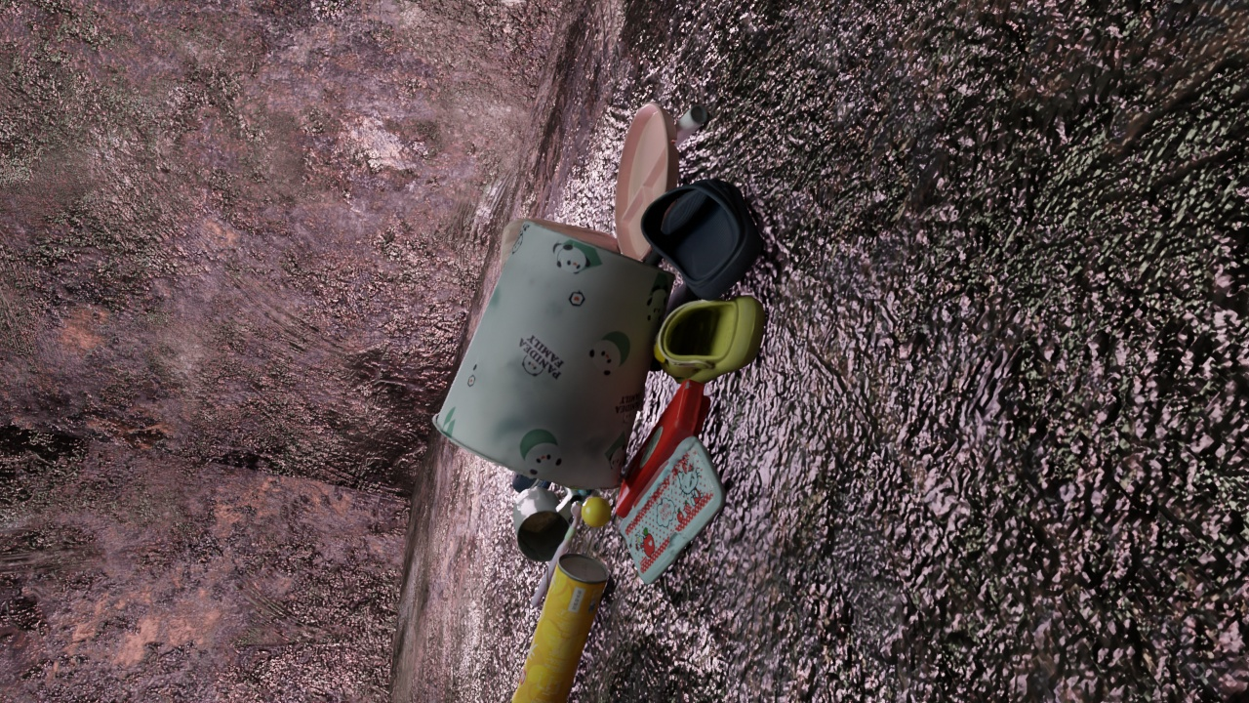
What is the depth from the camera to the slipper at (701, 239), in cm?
96.6
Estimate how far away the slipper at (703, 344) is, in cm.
93.2
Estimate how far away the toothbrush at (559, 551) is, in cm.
132.5
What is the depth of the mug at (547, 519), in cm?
137.5
